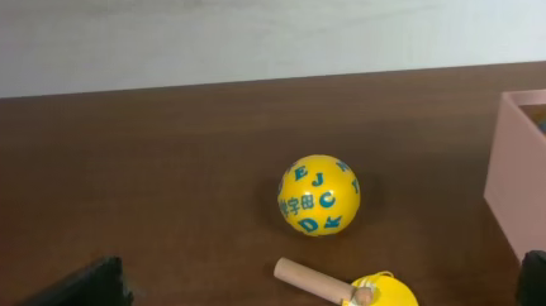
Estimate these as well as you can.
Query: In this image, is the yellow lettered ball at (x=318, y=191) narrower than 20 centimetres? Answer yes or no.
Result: yes
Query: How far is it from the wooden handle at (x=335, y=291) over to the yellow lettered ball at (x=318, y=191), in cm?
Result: 7.6 centimetres
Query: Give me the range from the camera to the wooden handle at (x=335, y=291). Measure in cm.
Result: 27.5 centimetres
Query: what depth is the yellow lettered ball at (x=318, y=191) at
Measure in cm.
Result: 32.0 centimetres
